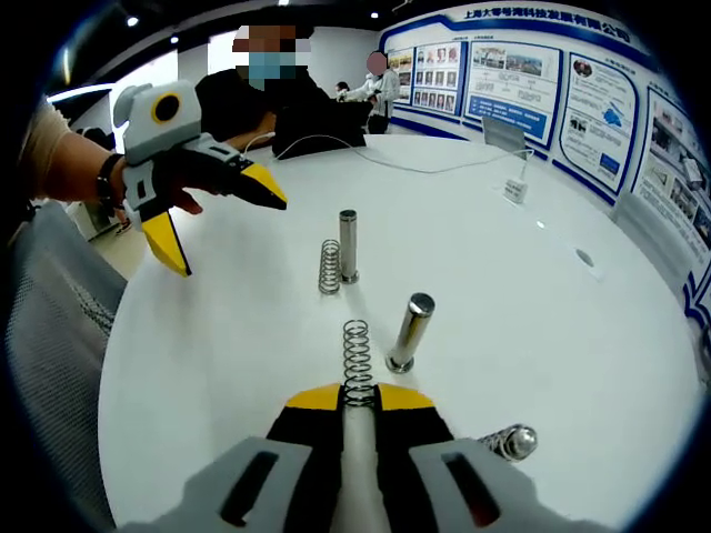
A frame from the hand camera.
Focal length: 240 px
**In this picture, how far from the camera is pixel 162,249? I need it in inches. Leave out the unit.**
3.9

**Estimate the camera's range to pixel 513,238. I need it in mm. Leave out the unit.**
246

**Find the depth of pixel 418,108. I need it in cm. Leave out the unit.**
281.0

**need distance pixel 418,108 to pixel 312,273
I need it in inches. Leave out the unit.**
147.4

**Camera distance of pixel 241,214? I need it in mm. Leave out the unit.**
264

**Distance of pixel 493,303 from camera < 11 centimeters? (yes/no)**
no

